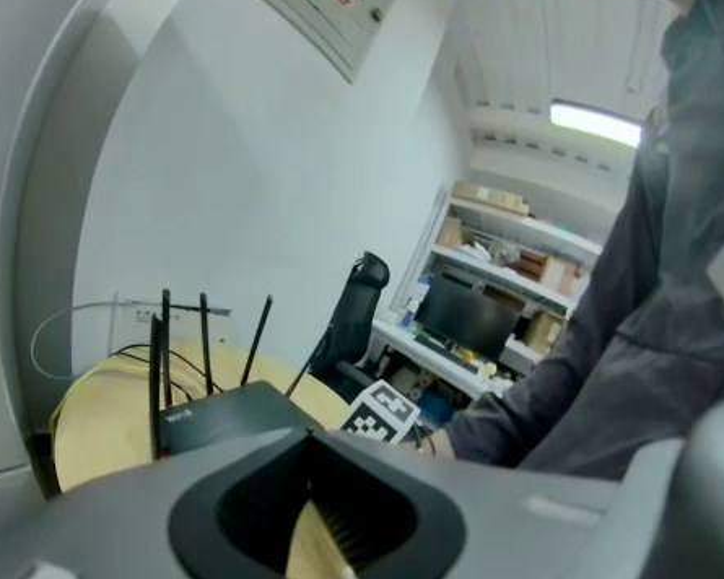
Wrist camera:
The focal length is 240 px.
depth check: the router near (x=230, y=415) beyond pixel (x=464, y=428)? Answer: yes
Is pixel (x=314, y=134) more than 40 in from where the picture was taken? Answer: no
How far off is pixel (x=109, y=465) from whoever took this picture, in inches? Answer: around 6.0 in
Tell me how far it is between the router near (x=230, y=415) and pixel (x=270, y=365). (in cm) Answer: around 30.3 cm
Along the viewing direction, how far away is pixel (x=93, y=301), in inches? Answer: around 12.7 in
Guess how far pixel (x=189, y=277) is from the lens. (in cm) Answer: around 50.0 cm
